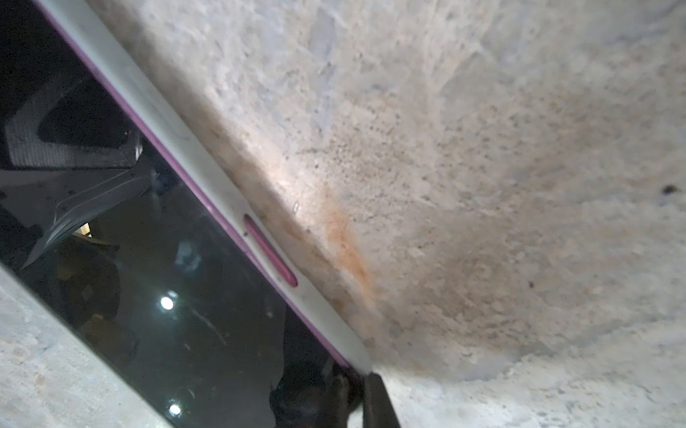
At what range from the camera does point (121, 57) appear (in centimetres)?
7.8

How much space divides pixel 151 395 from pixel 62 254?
5.4 cm

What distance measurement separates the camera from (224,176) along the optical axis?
8.7 centimetres

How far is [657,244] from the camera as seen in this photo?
7.7cm

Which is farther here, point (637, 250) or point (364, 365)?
point (364, 365)

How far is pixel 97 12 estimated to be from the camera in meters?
0.078

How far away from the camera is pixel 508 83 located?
0.227ft

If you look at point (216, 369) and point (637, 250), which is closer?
point (637, 250)

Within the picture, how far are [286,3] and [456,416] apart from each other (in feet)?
0.389

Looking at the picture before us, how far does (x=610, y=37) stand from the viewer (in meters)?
0.063

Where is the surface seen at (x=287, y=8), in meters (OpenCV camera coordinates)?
(-0.012, -0.041, 0.071)

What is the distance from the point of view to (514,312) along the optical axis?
0.090m

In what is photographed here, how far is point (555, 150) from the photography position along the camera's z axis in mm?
73

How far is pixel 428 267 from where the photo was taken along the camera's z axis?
0.294 ft

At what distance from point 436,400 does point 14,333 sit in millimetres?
153

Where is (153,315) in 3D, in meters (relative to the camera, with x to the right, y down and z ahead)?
(-0.057, 0.028, 0.104)

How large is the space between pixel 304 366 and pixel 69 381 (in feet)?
0.334

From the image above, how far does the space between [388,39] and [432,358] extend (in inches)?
3.23

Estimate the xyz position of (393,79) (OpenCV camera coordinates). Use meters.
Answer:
(0.011, -0.027, 0.073)

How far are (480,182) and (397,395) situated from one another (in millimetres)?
69

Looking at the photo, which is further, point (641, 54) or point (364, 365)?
point (364, 365)
